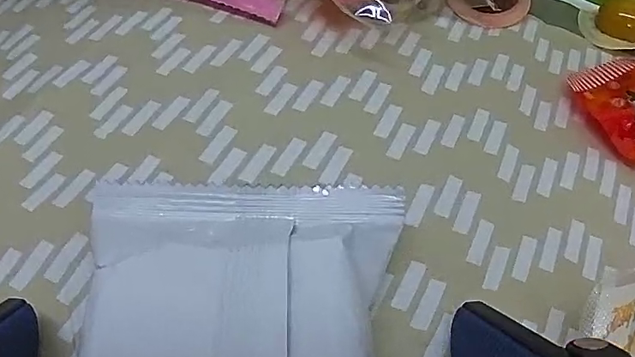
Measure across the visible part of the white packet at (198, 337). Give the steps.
True size ~ 6.5 cm
Edges: (78, 336), (371, 340)
Size in pixels = sqrt((371 - 78)**2 + (340 - 336)**2) = 293 px
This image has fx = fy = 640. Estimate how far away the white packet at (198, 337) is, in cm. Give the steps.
Depth = focal length * true size / size in pixels = 640 * 6.5 / 293 = 14.2 cm
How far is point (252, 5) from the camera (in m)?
0.236
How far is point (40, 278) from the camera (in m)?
0.162
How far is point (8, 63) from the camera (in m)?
0.222
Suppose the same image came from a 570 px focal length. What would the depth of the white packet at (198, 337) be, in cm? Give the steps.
Depth = focal length * true size / size in pixels = 570 * 6.5 / 293 = 12.6 cm
